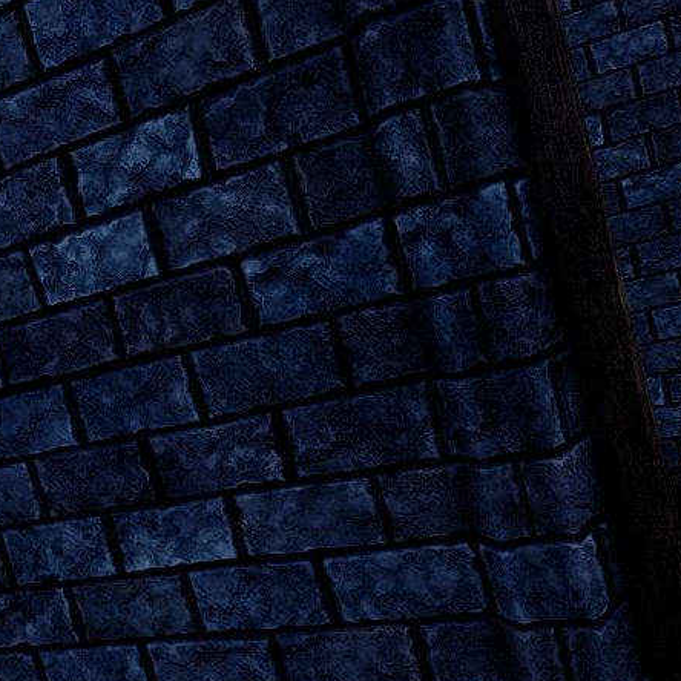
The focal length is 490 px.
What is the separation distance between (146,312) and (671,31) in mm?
3037

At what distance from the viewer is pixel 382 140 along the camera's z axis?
101 centimetres

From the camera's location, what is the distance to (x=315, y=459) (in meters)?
1.19

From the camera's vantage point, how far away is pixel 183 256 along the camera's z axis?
1158mm

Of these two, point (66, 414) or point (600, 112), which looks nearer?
point (66, 414)

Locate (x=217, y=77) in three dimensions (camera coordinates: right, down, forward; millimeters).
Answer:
(-283, -603, 1062)

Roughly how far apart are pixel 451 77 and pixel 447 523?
3.14 feet

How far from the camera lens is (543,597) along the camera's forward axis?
112 centimetres

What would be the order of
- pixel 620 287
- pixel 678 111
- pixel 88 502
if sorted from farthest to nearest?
pixel 678 111
pixel 88 502
pixel 620 287

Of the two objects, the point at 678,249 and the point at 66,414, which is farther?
the point at 678,249

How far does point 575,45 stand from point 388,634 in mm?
2957

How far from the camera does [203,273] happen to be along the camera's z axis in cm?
116

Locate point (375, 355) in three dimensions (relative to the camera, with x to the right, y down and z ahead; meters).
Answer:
(0.07, 0.03, 1.12)

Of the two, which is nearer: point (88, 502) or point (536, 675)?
point (536, 675)

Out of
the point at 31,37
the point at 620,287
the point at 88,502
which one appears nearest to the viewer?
the point at 620,287

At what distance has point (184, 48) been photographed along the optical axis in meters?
1.06

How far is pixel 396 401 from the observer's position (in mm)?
1133

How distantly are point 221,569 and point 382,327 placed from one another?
76 centimetres

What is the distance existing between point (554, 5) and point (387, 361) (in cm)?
80

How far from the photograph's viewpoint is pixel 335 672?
1291mm

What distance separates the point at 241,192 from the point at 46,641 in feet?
4.65

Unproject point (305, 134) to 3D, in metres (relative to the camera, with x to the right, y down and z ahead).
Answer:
(-0.08, -0.46, 1.05)

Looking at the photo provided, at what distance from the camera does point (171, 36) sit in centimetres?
106
